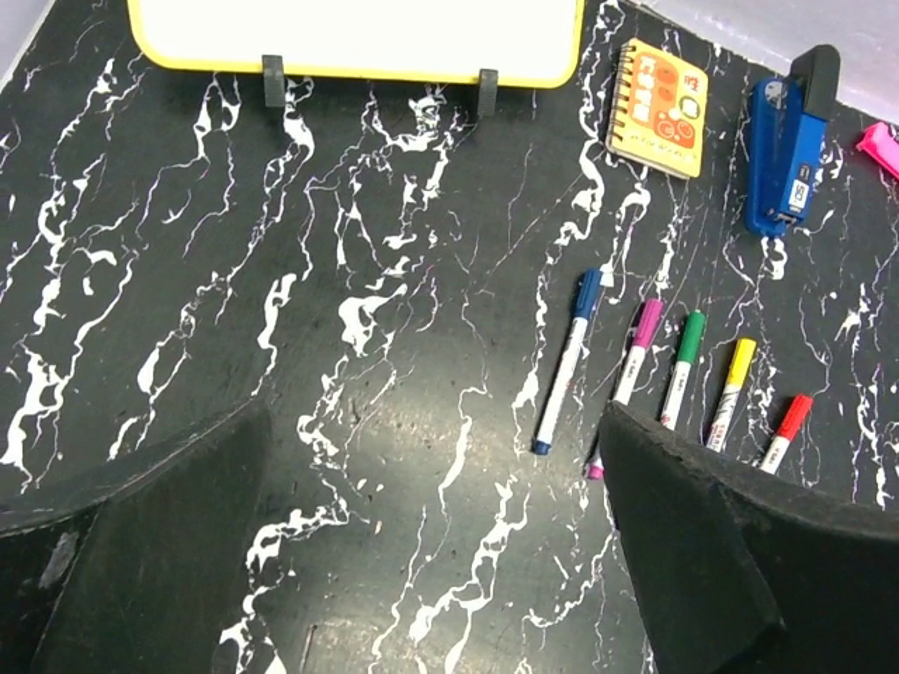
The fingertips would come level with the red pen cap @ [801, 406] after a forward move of 15 centimeters.
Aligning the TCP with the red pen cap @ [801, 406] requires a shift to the right.
